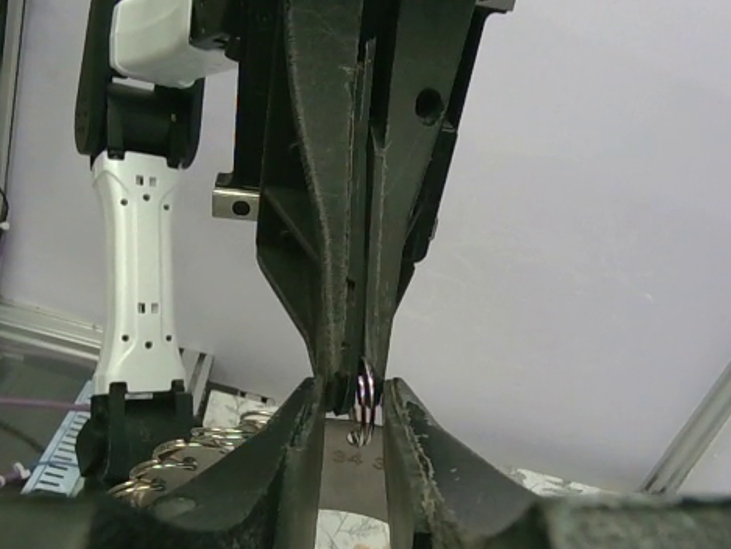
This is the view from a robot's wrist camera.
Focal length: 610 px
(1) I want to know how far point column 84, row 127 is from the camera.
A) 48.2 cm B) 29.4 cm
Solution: A) 48.2 cm
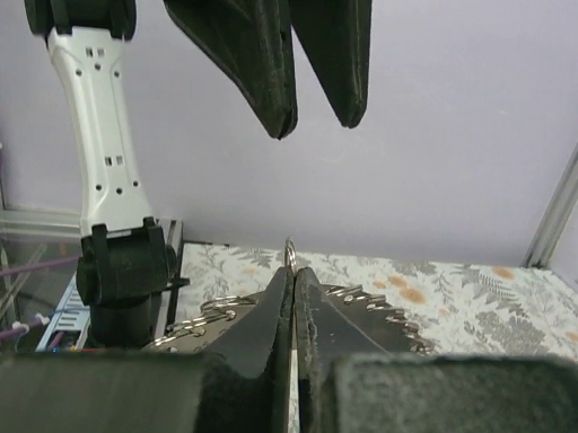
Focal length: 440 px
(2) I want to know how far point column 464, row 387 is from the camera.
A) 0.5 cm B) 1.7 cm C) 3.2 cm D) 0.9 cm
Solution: C) 3.2 cm
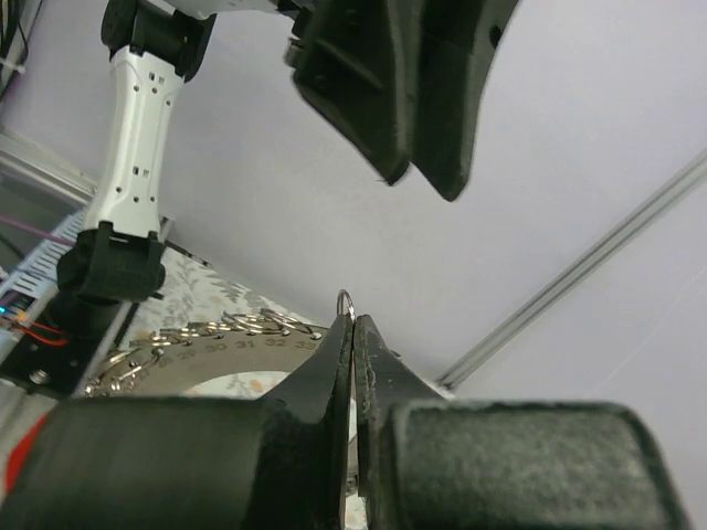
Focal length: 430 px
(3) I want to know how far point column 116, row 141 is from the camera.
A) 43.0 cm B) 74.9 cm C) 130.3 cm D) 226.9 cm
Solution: A) 43.0 cm
